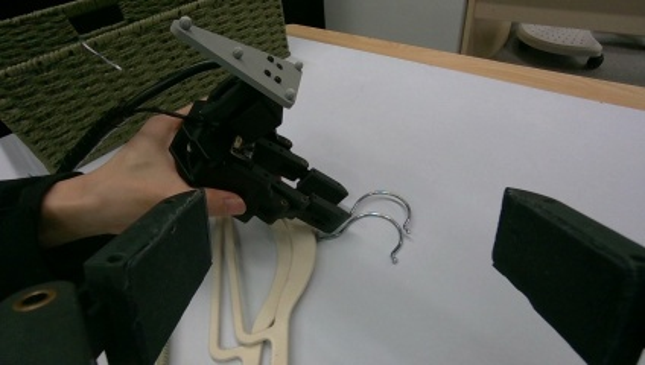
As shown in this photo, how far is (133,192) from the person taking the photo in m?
0.211

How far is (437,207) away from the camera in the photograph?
0.278m

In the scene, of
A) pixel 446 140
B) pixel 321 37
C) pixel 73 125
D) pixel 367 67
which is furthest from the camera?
pixel 321 37

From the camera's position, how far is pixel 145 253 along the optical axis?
6.5cm

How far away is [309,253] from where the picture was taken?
0.259 metres

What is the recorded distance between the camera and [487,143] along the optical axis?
0.329 m

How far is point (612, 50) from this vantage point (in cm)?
163.0

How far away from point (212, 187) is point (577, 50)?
6.240 feet

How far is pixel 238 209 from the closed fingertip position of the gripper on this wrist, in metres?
0.132

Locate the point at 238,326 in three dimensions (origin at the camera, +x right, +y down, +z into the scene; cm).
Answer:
(-5.6, 9.7, 22.2)

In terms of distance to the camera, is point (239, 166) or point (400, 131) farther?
point (400, 131)

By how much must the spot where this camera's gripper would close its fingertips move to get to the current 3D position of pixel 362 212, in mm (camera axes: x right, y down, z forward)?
(26, 19, 173)

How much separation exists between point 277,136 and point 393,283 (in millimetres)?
146

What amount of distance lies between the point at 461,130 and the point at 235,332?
29.0cm

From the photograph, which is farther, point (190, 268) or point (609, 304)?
point (190, 268)

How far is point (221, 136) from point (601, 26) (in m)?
1.459

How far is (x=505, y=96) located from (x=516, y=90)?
1.9 cm

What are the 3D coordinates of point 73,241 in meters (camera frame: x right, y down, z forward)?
(-0.168, 0.040, 0.222)

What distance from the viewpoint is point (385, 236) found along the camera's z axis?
0.264m

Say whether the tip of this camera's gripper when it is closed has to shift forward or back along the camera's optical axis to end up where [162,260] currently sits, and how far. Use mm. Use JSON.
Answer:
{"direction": "back", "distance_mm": 42}

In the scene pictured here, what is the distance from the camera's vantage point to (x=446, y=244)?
9.90 inches

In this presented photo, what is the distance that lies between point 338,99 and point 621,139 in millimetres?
294

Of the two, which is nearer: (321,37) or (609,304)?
(609,304)

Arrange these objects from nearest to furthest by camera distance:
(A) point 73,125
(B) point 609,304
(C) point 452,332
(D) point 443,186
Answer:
(B) point 609,304
(C) point 452,332
(D) point 443,186
(A) point 73,125

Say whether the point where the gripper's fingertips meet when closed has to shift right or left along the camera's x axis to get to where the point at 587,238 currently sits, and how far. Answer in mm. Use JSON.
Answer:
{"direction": "right", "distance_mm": 46}

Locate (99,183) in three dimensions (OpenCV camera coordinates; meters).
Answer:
(-0.145, 0.001, 0.214)

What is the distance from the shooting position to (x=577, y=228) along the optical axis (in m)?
0.071
